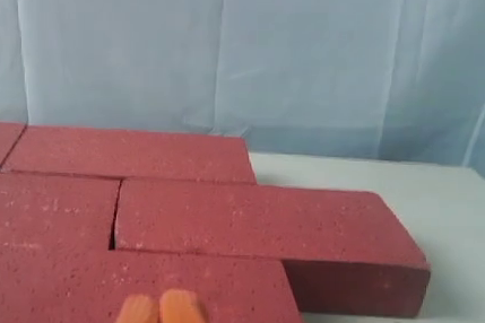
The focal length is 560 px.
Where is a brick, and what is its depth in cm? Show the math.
Position in the image: (353, 261)
Edge pixels: (116, 237), (424, 257)
Size in the image = sqrt((424 - 116)^2 + (257 - 237)^2) = 309 px
True size ≈ 23.3 cm
Distance from the camera = focal length * true size / size in the image = 560 * 23.3 / 309 = 42.2 cm
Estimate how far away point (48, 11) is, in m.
0.684
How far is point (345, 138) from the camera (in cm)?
73.6
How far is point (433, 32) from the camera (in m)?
0.676
